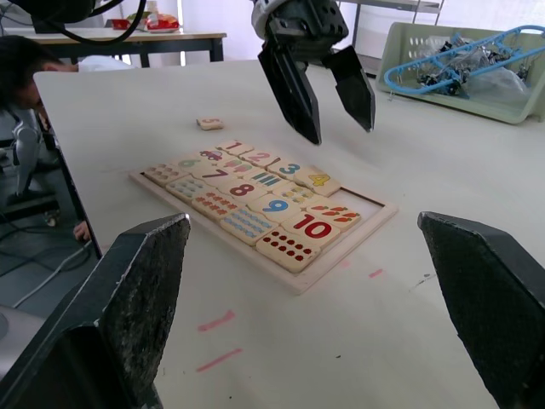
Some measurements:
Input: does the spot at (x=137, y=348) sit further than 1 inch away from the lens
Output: yes
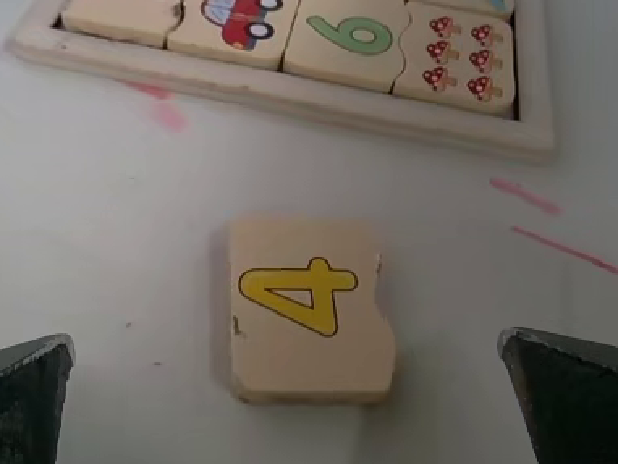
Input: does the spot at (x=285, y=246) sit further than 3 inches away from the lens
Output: yes
